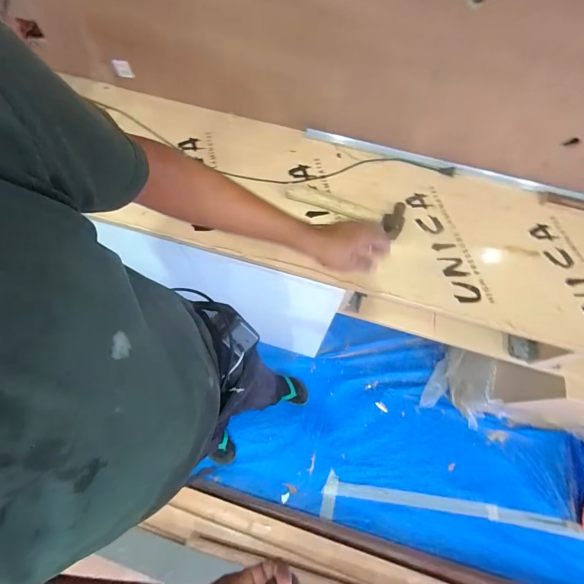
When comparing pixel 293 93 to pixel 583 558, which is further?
pixel 583 558

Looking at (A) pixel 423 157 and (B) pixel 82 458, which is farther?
(A) pixel 423 157

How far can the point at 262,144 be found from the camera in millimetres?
813

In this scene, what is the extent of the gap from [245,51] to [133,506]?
87.8cm

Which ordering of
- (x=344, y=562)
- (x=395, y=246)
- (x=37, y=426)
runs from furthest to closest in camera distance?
(x=344, y=562) → (x=395, y=246) → (x=37, y=426)

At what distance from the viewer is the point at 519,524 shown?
1.217 metres

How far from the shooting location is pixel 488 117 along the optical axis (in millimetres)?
680

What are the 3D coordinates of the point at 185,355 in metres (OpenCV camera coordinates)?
(-0.122, 0.073, 0.354)

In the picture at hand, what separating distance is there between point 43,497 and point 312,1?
808 millimetres

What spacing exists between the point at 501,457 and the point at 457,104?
138.4cm

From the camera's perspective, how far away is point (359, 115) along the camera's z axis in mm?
755

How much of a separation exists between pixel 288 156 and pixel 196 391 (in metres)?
0.646

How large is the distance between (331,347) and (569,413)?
34.54 inches

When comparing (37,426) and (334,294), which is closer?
(37,426)

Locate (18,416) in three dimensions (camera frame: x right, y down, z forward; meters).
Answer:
(-0.150, 0.068, 0.168)

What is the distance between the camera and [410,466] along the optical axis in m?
1.281

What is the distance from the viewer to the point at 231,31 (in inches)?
27.17

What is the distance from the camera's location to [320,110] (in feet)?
2.551

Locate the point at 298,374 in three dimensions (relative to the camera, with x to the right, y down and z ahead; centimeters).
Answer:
(2.9, 37.9, 141.2)

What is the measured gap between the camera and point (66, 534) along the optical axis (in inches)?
9.34

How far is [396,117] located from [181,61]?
0.555 meters

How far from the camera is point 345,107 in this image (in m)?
0.752

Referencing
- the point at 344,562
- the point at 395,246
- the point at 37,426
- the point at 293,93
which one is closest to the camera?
the point at 37,426
